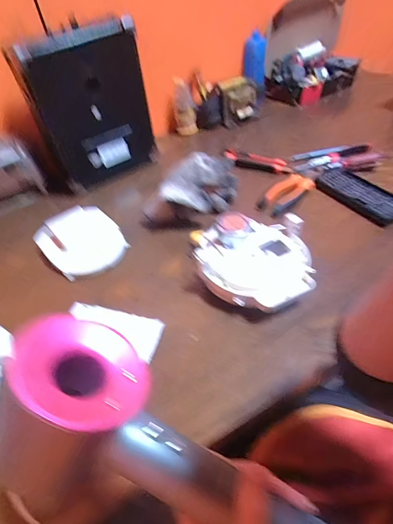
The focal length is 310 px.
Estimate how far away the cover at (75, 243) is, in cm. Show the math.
Edges: (48, 261), (116, 223)
Real size across the view ≈ 13.2 cm
Size in pixels = √((116 − 48)² + (261 − 223)²) = 78 px
Distance = focal length × real size ÷ size in pixels = 310 × 13.2 ÷ 78 = 52.5 cm
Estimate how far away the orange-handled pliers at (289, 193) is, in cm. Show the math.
Edges: (270, 215), (317, 169)
Real size across the view ≈ 12.0 cm
Size in pixels = √((317 − 270)² + (215 − 169)²) = 66 px
Distance = focal length × real size ÷ size in pixels = 310 × 12.0 ÷ 66 = 56.4 cm
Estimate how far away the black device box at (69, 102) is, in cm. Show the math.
Edges: (61, 30), (104, 182)
Real size across the view ≈ 30.9 cm
Size in pixels = √((104 − 61)² + (182 − 30)²) = 158 px
Distance = focal length × real size ÷ size in pixels = 310 × 30.9 ÷ 158 = 60.6 cm
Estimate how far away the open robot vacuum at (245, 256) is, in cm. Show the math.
Edges: (196, 272), (316, 272)
Real size across the view ≈ 16.5 cm
Size in pixels = 316 − 196 = 120 px
Distance = focal length × real size ÷ size in pixels = 310 × 16.5 ÷ 120 = 42.6 cm
